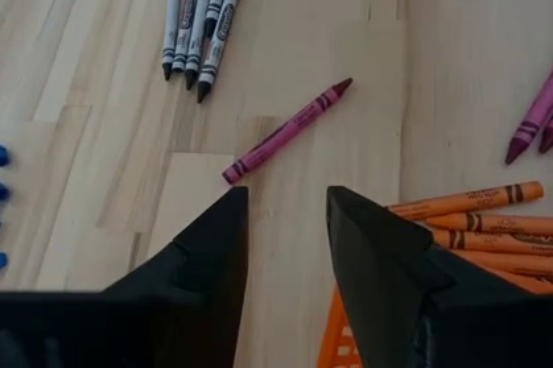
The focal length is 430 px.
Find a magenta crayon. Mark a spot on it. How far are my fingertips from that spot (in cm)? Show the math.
Where the fingertips would meet: pixel (295, 209), depth: about 11.0 cm
Magenta crayon: pixel (304, 118), depth: about 24.2 cm
Forward = object depth - fingertip depth = 24.2 - 11.0 = 13.2 cm
Right of the fingertips: about 1.7 cm
Down from the fingertips: about -2.9 cm
Total distance = sqrt(forward^2 + right^2 + down^2) = sqrt(13.2^2 + 1.7^2 + (-2.9)^2) = 13.6 cm
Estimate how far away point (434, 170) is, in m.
0.217
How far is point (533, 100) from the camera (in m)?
0.217
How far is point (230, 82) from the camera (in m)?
0.273
